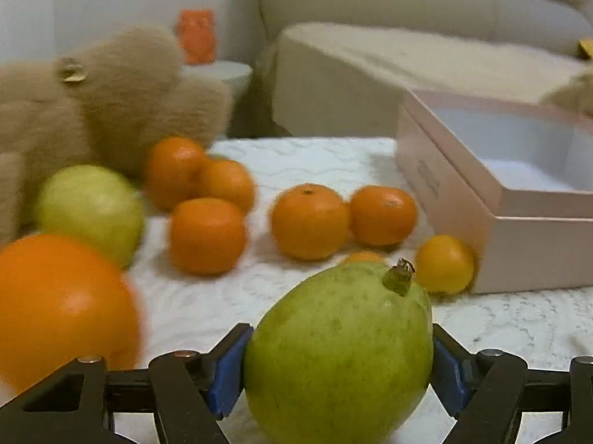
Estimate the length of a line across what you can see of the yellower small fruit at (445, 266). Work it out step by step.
True span ≈ 3.2 cm
Edge pixels: (445, 235), (445, 293)
Span in the image = 293 - 235 = 58 px
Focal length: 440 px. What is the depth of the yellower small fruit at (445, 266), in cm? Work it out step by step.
Depth = focal length × true span / span in the image = 440 × 3.2 / 58 = 24.3 cm
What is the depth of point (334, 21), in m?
1.44
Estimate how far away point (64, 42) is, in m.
1.40
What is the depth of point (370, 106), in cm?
85.2
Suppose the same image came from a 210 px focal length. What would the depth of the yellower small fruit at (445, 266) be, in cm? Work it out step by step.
Depth = focal length × true span / span in the image = 210 × 3.2 / 58 = 11.6 cm
